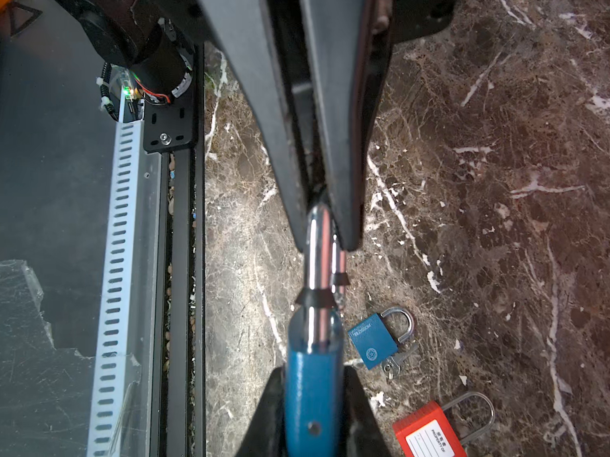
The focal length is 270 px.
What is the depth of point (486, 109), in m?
0.31
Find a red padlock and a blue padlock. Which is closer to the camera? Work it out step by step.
Red padlock: pixel (426, 436), depth ~ 23.0 cm
Blue padlock: pixel (375, 344), depth ~ 25.8 cm
Depths: 23.0 < 25.8
Answer: red padlock
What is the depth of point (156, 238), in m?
0.33
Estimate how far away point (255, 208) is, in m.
0.33
